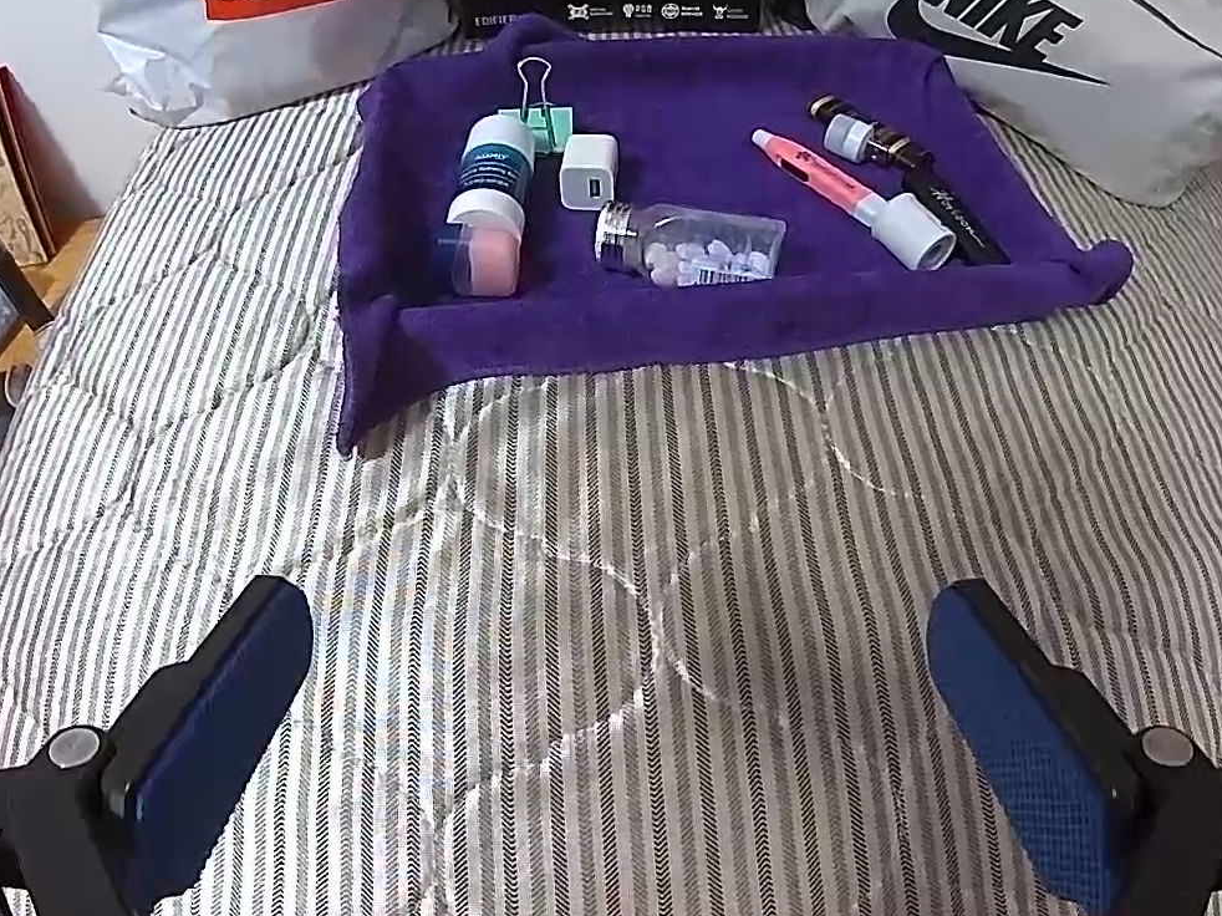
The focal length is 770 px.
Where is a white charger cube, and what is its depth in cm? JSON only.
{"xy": [587, 169], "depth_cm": 36.1}
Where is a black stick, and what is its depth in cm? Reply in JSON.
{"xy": [955, 220], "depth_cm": 36.0}
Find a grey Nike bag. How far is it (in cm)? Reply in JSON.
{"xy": [1067, 1], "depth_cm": 35.4}
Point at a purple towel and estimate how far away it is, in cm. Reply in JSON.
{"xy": [696, 315], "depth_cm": 30.5}
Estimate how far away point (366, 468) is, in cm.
29.7
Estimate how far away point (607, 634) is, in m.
0.254
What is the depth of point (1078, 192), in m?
0.406
